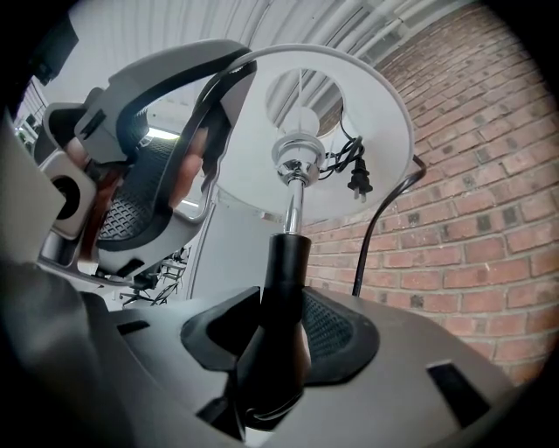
Checking the spot at pixel (365,223) against the spot at pixel (327,276), the one with less depth is the spot at pixel (365,223).
Checking the spot at pixel (398,209) against the spot at pixel (256,253), the one with less depth is the spot at pixel (398,209).
Checking the spot at pixel (256,256) against the spot at pixel (320,228), the one with less depth is the spot at pixel (320,228).
The spot at pixel (300,153) appears at a camera distance of 111mm.
The vector from the spot at pixel (327,276) to the spot at pixel (256,256) has a length of 459mm.
